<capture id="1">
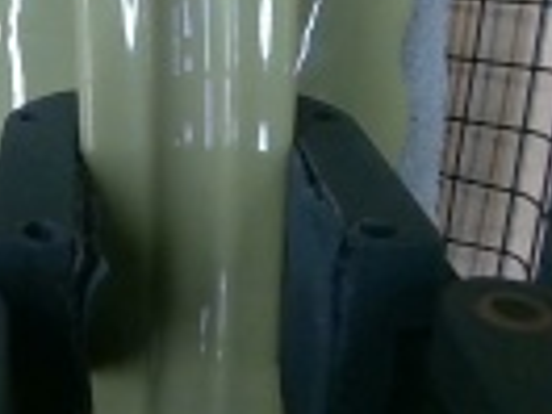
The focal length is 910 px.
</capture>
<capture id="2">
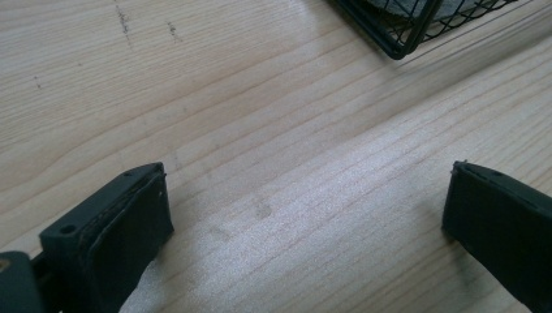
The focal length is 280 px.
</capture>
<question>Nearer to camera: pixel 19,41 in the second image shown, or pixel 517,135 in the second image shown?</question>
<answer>pixel 517,135 in the second image shown</answer>
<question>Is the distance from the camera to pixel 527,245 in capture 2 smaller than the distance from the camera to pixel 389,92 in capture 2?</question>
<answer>yes</answer>
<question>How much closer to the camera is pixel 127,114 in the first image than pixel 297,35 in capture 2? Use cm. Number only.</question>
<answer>5.0</answer>
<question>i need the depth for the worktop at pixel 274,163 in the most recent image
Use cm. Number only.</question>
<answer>10.8</answer>
